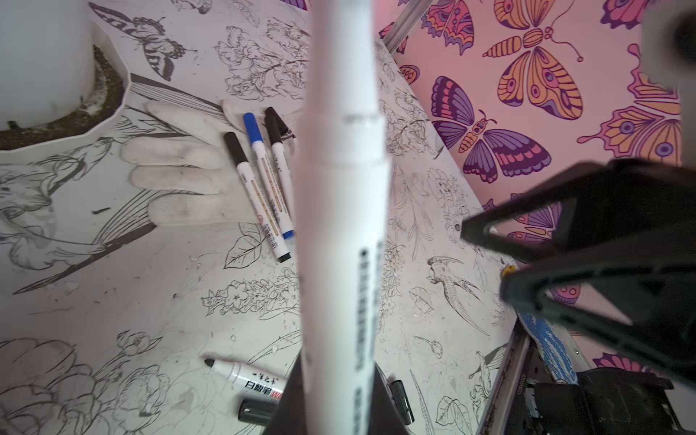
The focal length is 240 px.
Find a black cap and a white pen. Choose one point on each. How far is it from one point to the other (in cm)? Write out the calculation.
Black cap: at (235, 150), depth ≈ 25.2 cm
White pen: at (272, 231), depth ≈ 24.1 cm
Difference across the image ≈ 8.7 cm
Depth difference = 25.2 - 24.1 = 1.1 cm
Straight-line distance = √(difference across the image² + depth difference²) = √(8.7² + 1.1²) = 8.8 cm
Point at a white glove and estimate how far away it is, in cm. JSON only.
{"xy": [221, 204], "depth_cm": 23.3}
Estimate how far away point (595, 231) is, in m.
0.144
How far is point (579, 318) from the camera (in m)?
0.104
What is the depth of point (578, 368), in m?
0.518
